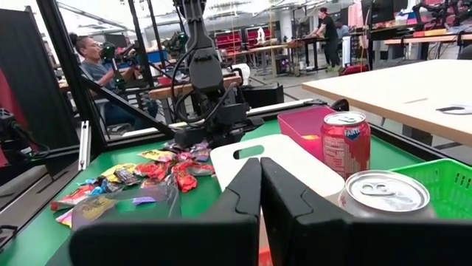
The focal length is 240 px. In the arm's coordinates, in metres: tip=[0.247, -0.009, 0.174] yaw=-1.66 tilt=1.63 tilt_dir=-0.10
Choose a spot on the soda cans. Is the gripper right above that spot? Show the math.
Soda cans: at (346, 140)
Where the gripper would land: below the image
Gap right in the image ≈ 0.128 m
Gap up in the image ≈ 0.200 m
Image right, in the arm's axes = (cos(yaw), sin(yaw)) = (cos(-1.66), sin(-1.66)) = (-0.089, -0.996)
Image up, in the arm's axes = (-sin(yaw), cos(yaw)) = (0.996, -0.089)
Move = gap right × image right + gap up × image up = 0.128 × (-0.089, -0.996) + 0.200 × (0.996, -0.089) = (0.188, -0.145) m
New position = tip + move = (0.247, -0.009) + (0.188, -0.145) = (0.435, -0.154) m
Length of the move = √(0.188² + (-0.145)²) = 0.237 m
Lined up (within 0.02 m)? 0.237 ≥ 0.02, so no
